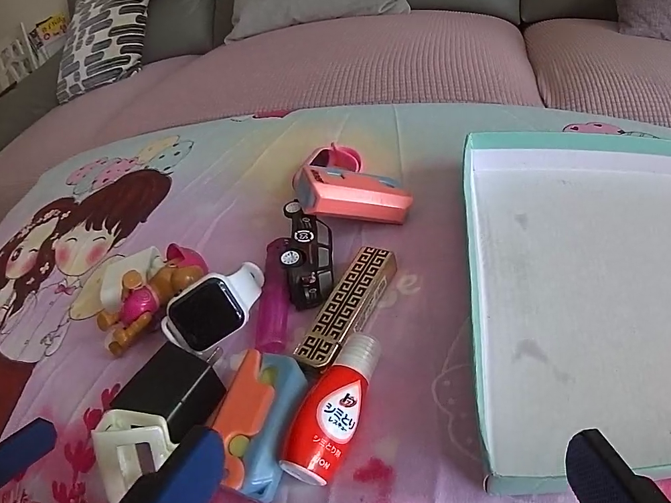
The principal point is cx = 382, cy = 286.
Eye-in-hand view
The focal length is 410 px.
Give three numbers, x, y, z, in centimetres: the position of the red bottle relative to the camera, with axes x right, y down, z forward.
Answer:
-2.7, 4.5, 16.7
